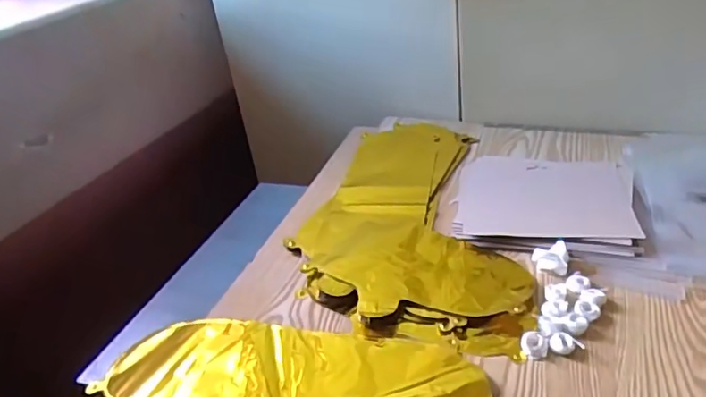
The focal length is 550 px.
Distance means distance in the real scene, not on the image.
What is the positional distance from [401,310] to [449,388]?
105 millimetres

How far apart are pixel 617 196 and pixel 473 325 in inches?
10.85

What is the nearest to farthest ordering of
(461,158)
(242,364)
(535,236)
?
(242,364), (535,236), (461,158)

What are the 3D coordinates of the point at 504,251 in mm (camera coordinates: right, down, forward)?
(172, 60, 626)

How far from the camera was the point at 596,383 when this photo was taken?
46.7cm

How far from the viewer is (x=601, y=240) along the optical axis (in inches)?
24.06

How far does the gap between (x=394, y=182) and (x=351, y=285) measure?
0.236 meters

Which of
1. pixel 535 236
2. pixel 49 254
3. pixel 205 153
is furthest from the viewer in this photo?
pixel 205 153

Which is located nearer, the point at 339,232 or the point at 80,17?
the point at 339,232

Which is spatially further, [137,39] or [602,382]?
[137,39]

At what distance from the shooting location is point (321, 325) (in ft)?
1.861

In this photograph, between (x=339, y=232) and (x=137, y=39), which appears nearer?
(x=339, y=232)

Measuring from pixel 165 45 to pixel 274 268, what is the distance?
2.598 feet

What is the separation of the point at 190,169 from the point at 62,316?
48.2cm

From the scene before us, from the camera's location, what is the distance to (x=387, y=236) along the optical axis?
670 millimetres

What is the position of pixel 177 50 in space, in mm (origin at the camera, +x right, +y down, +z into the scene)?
(-407, -343, 1280)

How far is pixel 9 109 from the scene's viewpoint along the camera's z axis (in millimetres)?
921

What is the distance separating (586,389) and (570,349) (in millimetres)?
39

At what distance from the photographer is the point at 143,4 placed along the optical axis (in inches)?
45.60

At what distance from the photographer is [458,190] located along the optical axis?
0.743 meters

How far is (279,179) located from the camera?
129.8 centimetres

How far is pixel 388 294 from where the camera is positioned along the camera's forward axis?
57.6 centimetres

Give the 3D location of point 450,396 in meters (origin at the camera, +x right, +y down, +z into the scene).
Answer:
(0.083, 0.168, 0.467)
